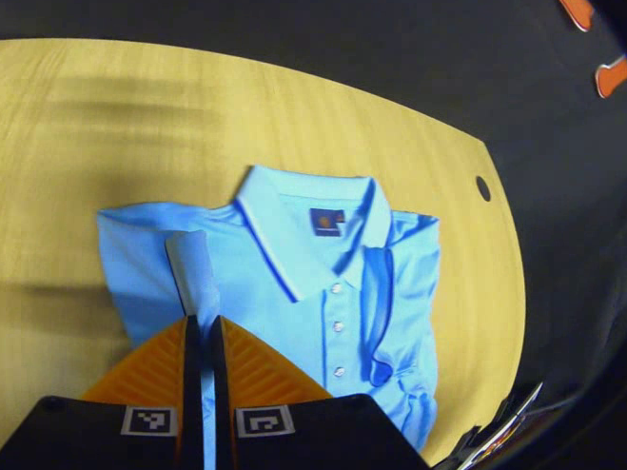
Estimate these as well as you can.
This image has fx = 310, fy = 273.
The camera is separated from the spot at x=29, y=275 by 0.137 meters.
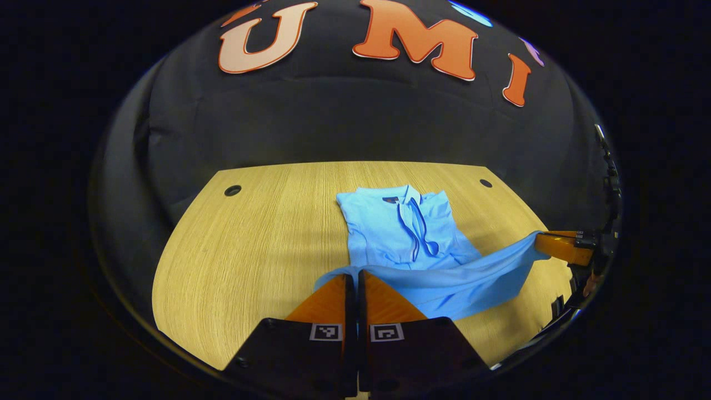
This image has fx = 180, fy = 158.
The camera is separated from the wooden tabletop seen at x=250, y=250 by 0.291 meters.
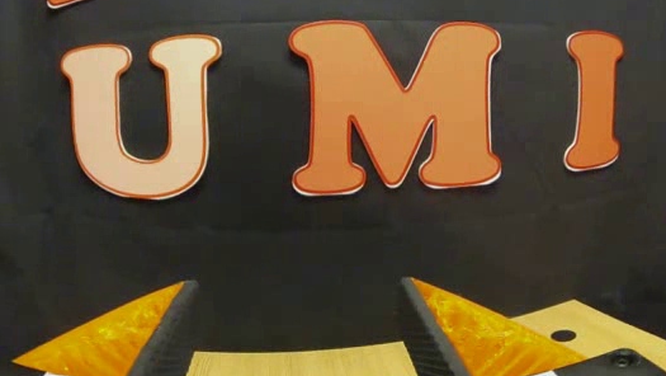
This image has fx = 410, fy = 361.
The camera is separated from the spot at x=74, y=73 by 0.609 meters.
